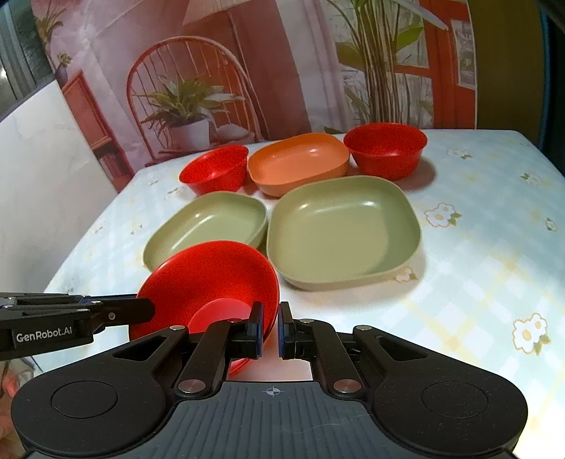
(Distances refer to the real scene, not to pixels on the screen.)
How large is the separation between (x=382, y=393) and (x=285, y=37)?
0.606 m

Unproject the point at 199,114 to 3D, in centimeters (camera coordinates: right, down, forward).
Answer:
(-19.3, -35.6, 63.0)

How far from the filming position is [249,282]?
197mm

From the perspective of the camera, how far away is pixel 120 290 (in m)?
0.324

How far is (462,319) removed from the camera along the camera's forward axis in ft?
0.566

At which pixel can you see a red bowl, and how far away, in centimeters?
[212, 279], 20.8 centimeters

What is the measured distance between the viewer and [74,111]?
27.40 inches

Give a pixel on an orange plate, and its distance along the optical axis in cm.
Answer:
[297, 162], 41.2 cm

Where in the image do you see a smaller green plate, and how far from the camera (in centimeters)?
(208, 226), 35.6 centimeters

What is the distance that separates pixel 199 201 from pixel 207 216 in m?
0.026

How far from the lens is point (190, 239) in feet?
1.142

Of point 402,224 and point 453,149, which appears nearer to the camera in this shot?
point 402,224

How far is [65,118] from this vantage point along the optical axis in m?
0.785

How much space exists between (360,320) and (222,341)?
6.28 inches

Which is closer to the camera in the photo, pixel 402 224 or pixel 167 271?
pixel 167 271

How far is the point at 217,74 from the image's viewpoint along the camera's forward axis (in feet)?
1.744

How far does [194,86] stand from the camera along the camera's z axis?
1.865ft

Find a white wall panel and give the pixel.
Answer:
(46, 177)

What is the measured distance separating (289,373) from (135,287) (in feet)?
0.783

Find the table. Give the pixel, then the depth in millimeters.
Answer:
(494, 247), 203 millimeters

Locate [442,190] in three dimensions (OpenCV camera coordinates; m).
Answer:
(0.224, -0.073, 0.286)

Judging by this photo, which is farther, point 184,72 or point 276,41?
point 184,72

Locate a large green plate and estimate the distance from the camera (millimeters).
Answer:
(346, 230), 280 millimeters
